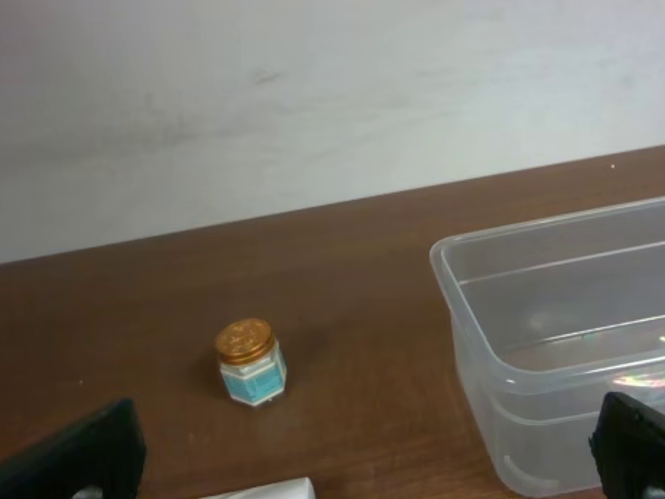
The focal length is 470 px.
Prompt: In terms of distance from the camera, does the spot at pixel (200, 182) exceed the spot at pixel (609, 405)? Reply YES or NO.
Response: YES

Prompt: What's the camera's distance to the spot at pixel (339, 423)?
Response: 31.1 cm

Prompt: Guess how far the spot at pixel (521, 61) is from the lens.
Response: 55.3 cm

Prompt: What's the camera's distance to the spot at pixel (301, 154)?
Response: 59.5 cm

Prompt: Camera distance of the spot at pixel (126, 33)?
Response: 52.6 cm

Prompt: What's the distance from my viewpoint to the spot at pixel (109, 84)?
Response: 54.8 cm

